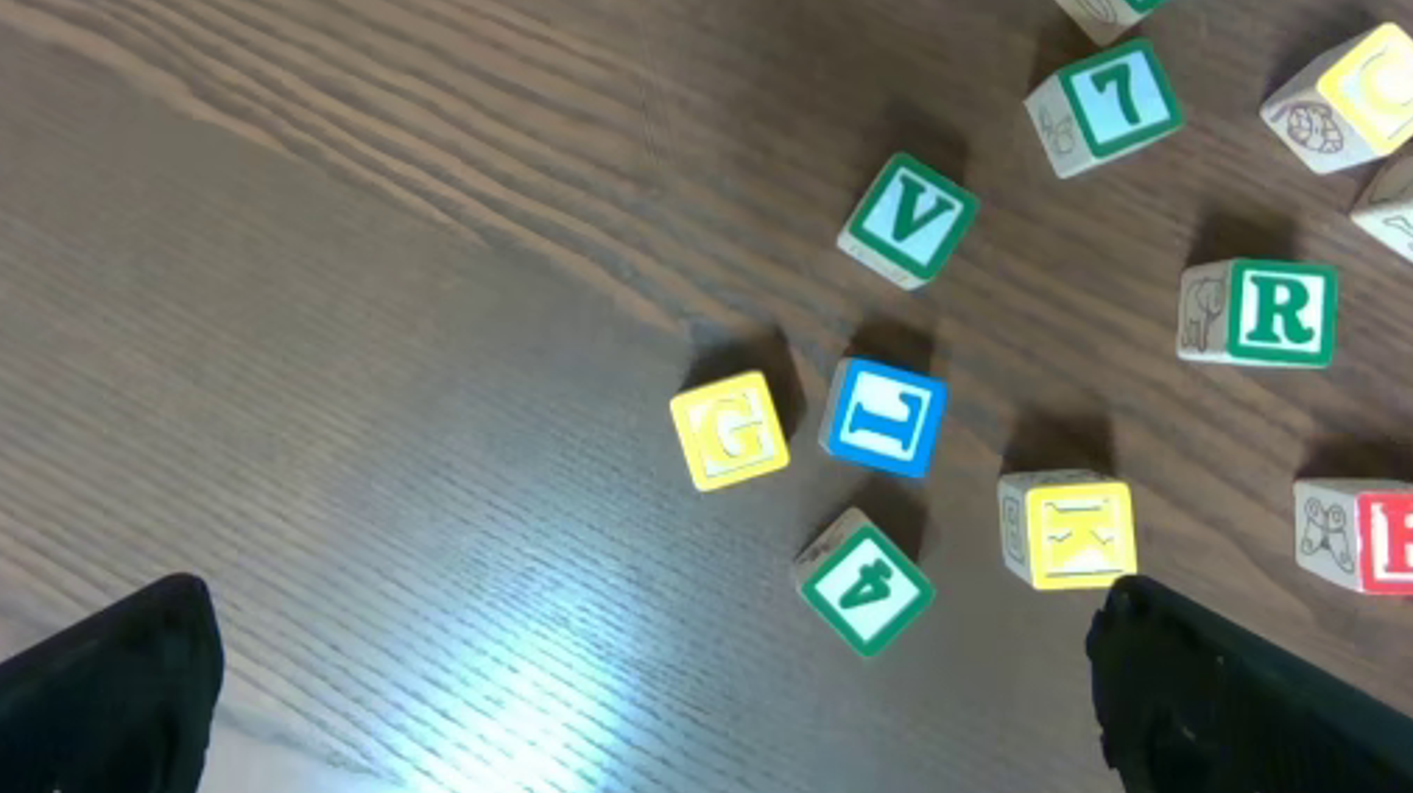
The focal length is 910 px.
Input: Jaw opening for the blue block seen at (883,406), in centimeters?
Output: 3.2 centimeters
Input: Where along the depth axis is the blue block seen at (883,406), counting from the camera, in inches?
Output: 10.7 inches
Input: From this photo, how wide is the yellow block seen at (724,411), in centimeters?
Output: 3.0 centimeters
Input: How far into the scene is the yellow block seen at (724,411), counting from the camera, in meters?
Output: 0.276 meters
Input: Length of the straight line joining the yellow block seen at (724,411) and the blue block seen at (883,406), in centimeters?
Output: 4.8 centimeters
